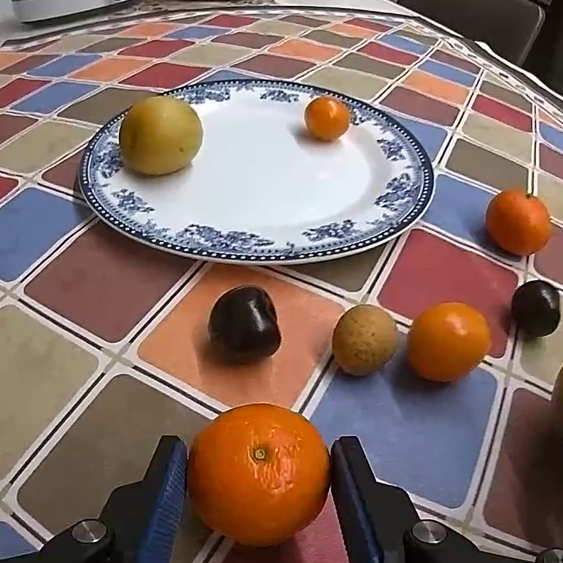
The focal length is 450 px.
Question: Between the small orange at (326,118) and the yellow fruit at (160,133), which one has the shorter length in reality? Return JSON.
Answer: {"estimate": "small orange"}

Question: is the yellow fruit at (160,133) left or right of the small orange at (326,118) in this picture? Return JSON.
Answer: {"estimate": "left"}

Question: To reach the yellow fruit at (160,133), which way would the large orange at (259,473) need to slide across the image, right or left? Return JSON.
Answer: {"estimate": "left"}

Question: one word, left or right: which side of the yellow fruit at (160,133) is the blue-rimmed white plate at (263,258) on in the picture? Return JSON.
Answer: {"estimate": "right"}

